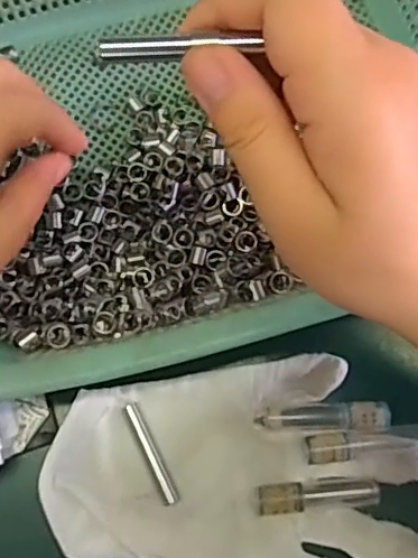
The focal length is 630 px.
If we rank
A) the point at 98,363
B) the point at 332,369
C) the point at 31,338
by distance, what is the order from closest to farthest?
the point at 98,363
the point at 31,338
the point at 332,369

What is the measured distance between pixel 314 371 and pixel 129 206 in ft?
0.411

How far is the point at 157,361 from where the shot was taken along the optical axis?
0.258m

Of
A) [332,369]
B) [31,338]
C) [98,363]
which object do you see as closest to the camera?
[98,363]

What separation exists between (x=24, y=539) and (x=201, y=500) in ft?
0.349

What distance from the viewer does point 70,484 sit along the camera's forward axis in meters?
0.310

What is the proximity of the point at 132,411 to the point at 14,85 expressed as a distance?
16.2 cm

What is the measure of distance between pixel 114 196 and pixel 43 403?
0.360 feet

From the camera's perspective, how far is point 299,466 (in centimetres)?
31.7

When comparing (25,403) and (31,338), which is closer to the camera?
(31,338)

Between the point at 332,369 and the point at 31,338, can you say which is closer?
the point at 31,338

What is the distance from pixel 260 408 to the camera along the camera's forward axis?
0.317 meters

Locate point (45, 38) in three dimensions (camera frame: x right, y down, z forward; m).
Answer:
(-0.092, -0.136, 0.349)

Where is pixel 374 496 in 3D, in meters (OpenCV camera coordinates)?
(0.077, 0.100, 0.303)

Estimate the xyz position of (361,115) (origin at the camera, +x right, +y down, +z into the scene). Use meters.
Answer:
(0.038, -0.040, 0.153)

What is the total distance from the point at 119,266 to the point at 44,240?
0.039 metres

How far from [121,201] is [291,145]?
0.174 m

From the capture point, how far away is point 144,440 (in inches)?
12.41

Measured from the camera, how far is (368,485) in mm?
307

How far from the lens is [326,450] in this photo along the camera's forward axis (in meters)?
0.303

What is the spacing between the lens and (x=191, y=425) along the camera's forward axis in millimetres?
319

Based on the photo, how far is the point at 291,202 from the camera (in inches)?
6.79

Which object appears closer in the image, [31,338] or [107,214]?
[31,338]
